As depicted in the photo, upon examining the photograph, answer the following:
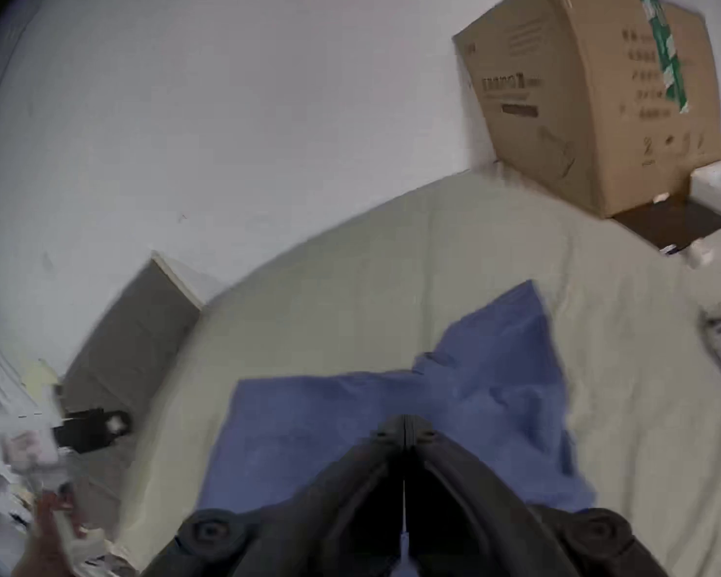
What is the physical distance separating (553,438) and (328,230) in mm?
1019

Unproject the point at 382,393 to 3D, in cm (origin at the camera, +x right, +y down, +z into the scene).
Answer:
(3.0, 15.1, 38.0)

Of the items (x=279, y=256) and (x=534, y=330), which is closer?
(x=534, y=330)

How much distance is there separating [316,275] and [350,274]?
148 millimetres

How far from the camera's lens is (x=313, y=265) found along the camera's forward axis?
0.914 metres

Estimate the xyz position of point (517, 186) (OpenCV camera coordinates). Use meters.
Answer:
(0.430, -0.297, 0.659)

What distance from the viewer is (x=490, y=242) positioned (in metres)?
0.527

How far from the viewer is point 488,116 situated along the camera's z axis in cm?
75.7

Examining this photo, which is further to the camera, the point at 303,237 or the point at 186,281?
the point at 186,281

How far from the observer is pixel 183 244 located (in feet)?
3.680

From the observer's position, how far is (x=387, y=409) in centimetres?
35.3

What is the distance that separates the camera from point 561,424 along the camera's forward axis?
213 mm

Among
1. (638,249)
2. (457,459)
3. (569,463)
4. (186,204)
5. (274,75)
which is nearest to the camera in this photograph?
(457,459)

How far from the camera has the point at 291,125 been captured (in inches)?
34.03

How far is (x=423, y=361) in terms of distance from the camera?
387mm

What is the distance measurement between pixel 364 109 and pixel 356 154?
0.535 feet

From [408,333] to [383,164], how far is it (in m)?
0.718

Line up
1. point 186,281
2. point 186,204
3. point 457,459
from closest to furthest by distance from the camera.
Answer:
point 457,459 < point 186,204 < point 186,281

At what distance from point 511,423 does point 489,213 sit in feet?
1.719

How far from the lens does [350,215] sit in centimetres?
105.6

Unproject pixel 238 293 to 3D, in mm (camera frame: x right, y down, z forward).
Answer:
(-544, 16, 1171)

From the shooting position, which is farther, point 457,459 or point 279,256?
point 279,256

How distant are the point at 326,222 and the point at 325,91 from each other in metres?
0.496
